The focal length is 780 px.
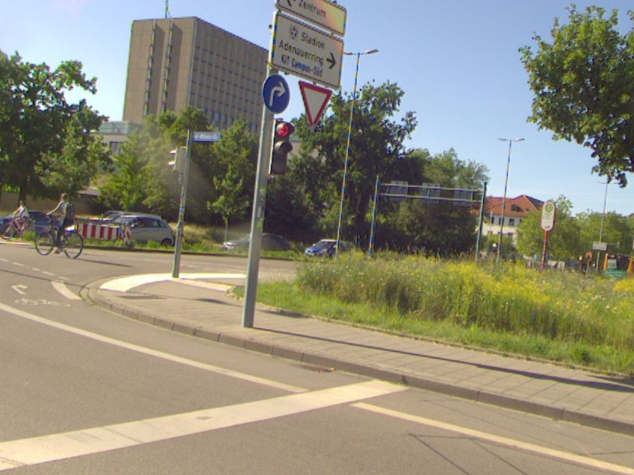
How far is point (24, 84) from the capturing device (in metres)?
56.3

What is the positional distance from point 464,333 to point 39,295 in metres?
7.73

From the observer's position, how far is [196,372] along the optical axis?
8.77 metres

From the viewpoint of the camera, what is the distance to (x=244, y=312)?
14.1m

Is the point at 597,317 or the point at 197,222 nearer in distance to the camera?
the point at 597,317

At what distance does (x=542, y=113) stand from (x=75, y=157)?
38033mm

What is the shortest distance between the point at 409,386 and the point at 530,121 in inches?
757

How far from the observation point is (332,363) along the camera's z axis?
33.5ft

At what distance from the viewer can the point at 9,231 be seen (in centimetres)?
3534

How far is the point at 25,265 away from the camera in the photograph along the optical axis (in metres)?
18.7

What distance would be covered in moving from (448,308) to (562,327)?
2131 mm

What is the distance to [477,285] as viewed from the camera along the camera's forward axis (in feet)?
47.7

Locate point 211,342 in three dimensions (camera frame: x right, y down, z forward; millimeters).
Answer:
(-1536, 1474, 11374)

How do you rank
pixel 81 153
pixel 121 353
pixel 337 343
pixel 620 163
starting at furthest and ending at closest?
pixel 81 153
pixel 620 163
pixel 337 343
pixel 121 353

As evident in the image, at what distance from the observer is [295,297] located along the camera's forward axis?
15.4 meters

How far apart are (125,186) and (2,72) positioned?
45.7 ft

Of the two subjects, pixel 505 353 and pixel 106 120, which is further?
pixel 106 120

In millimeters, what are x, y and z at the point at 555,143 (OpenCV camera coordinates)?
(8819, -3331, 28610)

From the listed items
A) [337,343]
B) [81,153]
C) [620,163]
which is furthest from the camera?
[81,153]

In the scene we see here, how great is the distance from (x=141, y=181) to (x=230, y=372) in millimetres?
56921

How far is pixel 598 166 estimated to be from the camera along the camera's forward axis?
2557cm

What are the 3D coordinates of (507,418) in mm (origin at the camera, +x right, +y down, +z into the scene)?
(2045, 1868, 8260)

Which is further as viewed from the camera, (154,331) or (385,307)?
(385,307)
